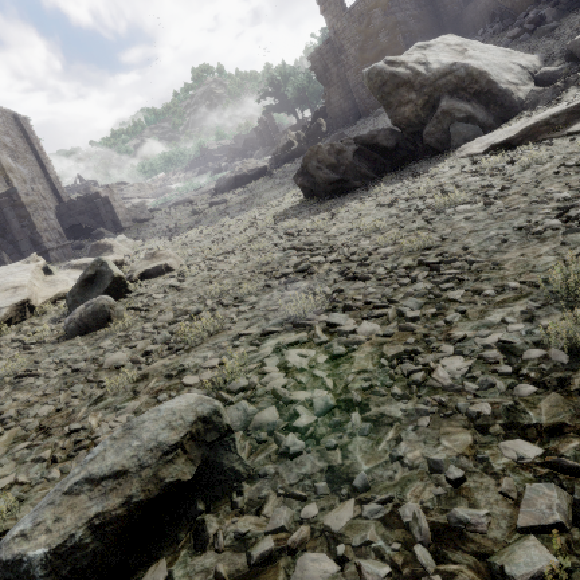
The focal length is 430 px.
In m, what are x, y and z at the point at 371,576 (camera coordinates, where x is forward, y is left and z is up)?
(1.53, -0.27, -0.92)

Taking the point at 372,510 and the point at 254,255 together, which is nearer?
the point at 372,510

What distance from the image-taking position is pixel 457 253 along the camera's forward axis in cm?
448

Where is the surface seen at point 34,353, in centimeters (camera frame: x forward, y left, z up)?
(594, 349, -83)

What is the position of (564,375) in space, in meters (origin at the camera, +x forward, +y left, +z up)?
(2.13, -1.31, -0.39)

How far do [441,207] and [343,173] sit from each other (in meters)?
6.87

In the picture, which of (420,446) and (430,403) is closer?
(420,446)

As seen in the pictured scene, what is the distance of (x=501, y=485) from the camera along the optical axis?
1699 millimetres

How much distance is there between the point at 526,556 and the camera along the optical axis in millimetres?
1381

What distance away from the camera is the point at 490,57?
44.0 ft

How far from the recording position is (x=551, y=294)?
9.50ft

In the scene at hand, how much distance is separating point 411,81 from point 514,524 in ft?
43.7

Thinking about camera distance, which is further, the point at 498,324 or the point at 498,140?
the point at 498,140

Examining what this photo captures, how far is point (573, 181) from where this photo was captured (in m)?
5.27

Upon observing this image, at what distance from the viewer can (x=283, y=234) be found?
9.81m

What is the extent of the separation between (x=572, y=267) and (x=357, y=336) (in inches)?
58.5

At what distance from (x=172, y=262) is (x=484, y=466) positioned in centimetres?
880

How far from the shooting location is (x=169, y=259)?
9936 millimetres

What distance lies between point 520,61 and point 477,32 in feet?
47.8

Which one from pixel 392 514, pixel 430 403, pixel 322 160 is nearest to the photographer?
pixel 392 514

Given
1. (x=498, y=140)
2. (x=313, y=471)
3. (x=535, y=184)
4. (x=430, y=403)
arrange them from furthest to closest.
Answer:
(x=498, y=140) > (x=535, y=184) > (x=430, y=403) > (x=313, y=471)

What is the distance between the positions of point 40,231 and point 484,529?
70.5 feet

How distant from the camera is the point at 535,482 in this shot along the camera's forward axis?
1.66m
